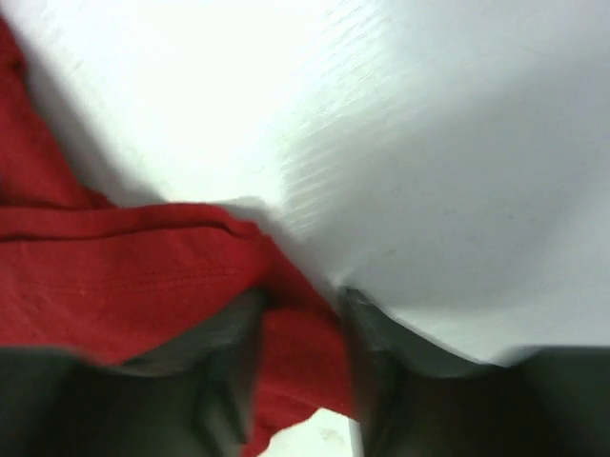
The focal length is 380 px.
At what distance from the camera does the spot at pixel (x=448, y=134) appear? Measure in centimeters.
11.1
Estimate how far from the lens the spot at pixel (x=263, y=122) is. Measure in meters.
0.121
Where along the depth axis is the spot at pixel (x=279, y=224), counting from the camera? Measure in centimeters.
13.8
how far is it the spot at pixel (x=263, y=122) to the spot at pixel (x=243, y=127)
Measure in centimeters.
0.7
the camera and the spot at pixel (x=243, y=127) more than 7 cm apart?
yes
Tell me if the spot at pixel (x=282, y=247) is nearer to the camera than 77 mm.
no
